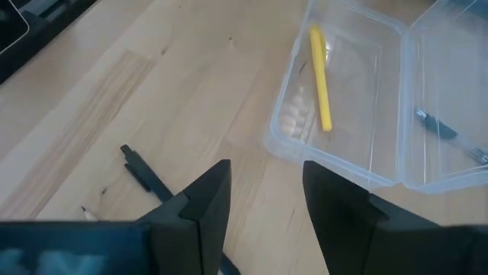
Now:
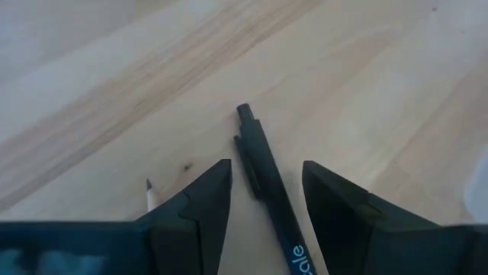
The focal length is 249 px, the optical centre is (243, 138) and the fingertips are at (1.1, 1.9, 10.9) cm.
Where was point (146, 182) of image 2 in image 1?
[82, 208]
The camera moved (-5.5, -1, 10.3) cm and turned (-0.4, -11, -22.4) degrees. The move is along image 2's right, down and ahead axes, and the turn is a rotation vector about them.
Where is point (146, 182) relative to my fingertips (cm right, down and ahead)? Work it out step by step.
Same point in image 1: (82, 208)
Lens distortion: small
With the camera's turn undone = (82, 208) rotated by (0.4, 11, 22.4) degrees = (130, 148)
Disparity in y = 148 - 182 = -34 px
Pixels from centre = 148 - 138 = 10 px
Depth = (focal length * move down - pixels from centre * move ahead) / disparity = (249 * (-1) - 10 * 10.3) / (-34) = (-249 - 103) / (-34) = -352 / (-34) = 10.4 cm
Right of the camera = (x - centre x) * depth / focal length = (146 - 243) * 10.4 / 249 = -4.1 cm
Down from the camera = (y - centre y) * depth / focal length = (182 - 138) * 10.4 / 249 = 1.8 cm
From the fingertips = (right, down, depth) - fingertips = (-4.1, 1.8, 10.4) - (1.1, 1.9, 10.9) = (-5.2, -0.1, -0.5) cm
Between the fingers? no
